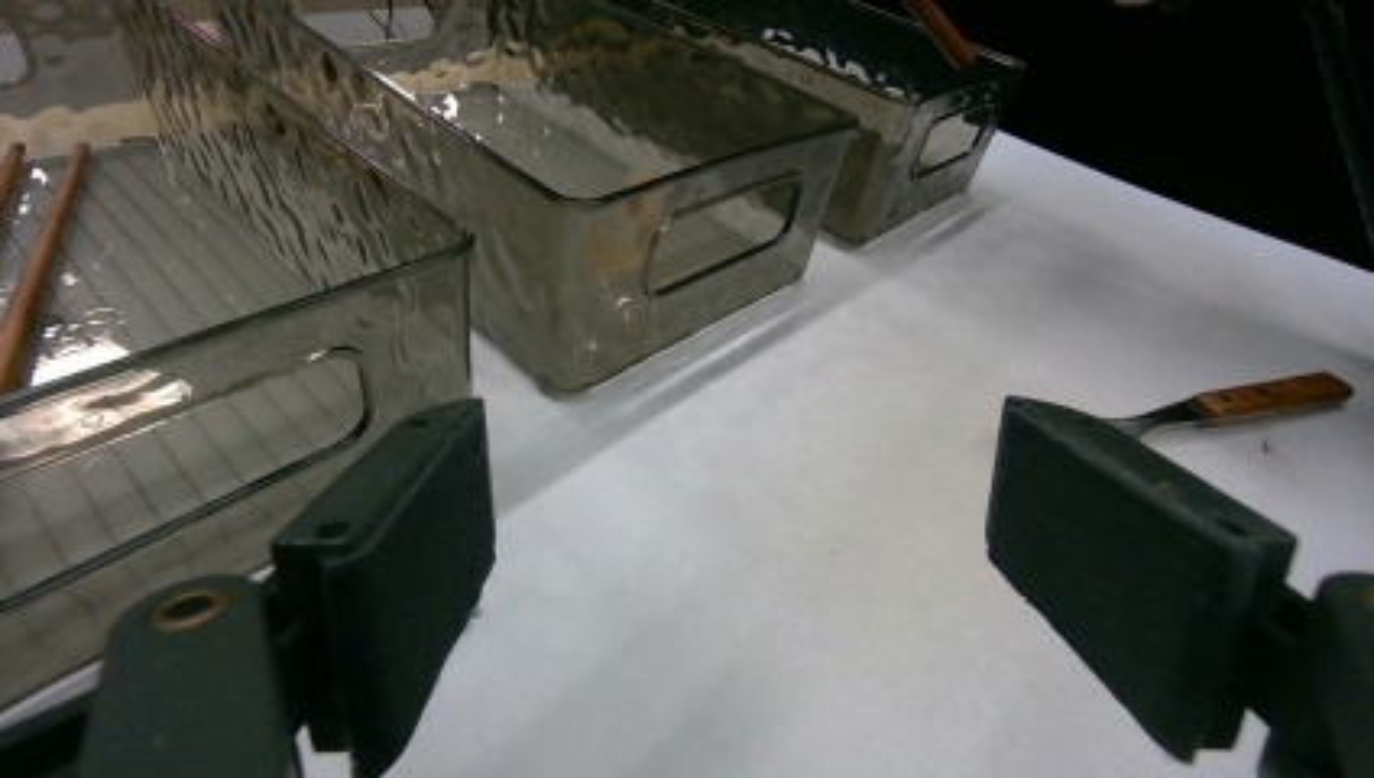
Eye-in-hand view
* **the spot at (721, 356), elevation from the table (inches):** 0.0
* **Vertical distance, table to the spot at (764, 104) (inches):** 2.6
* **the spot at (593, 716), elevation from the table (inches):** 0.0
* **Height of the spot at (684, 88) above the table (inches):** 2.2
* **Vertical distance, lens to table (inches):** 6.7
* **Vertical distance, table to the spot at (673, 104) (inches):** 1.8
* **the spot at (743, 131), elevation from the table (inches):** 2.0
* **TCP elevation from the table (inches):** 3.6
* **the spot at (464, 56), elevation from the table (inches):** 0.8
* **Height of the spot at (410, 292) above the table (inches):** 2.7
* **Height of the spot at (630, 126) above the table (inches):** 1.0
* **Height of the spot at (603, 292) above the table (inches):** 1.7
